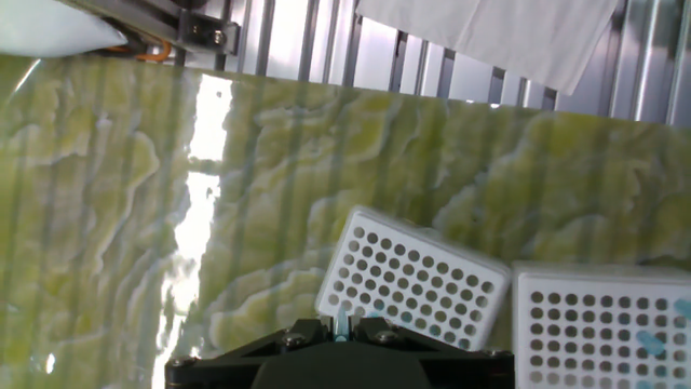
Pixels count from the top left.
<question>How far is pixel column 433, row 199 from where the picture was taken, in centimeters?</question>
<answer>Around 39.3 cm.</answer>
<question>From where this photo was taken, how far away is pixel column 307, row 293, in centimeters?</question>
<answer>It's 41.8 cm away.</answer>
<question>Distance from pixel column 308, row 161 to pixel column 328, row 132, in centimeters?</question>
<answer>My estimate is 3.1 cm.</answer>
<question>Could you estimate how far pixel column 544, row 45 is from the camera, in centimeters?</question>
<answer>I'd estimate 37.5 cm.</answer>
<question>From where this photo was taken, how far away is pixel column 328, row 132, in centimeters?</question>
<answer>It's roughly 41.3 cm from the lens.</answer>
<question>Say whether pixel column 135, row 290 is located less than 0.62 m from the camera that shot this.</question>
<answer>yep</answer>
